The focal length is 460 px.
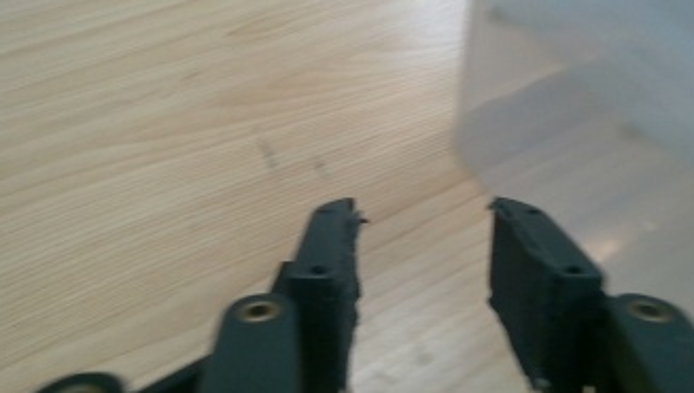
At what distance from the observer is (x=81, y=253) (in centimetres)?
20.7

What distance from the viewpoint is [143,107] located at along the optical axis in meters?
0.255

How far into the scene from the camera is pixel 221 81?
10.37 inches

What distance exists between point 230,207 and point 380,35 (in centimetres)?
14.1

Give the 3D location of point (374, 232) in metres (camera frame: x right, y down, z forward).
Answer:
(0.012, 0.016, 0.202)

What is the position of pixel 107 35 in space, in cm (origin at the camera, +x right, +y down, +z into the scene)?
(-14.5, -9.8, 29.2)

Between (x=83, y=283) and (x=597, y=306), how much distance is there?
0.650 ft

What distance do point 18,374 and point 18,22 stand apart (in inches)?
9.11

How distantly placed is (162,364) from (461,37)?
0.233 meters

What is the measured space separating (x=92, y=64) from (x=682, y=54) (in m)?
0.341

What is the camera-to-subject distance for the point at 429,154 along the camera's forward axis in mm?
225

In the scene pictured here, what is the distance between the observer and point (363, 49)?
271 mm

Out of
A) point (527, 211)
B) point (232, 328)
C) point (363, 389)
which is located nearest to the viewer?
point (232, 328)

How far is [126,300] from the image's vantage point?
7.60 inches

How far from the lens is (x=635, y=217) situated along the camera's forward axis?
19.6cm

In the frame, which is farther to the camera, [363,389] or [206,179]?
[206,179]

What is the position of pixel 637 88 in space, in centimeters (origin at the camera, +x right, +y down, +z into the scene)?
(15.8, -5.9, 24.0)

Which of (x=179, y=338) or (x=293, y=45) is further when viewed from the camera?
(x=293, y=45)

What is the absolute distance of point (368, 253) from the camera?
197 millimetres

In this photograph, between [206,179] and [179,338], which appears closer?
[179,338]

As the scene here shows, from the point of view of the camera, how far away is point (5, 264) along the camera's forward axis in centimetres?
20.6

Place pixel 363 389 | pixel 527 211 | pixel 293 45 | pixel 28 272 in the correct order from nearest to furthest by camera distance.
pixel 527 211, pixel 363 389, pixel 28 272, pixel 293 45

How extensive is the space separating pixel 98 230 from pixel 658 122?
0.908ft
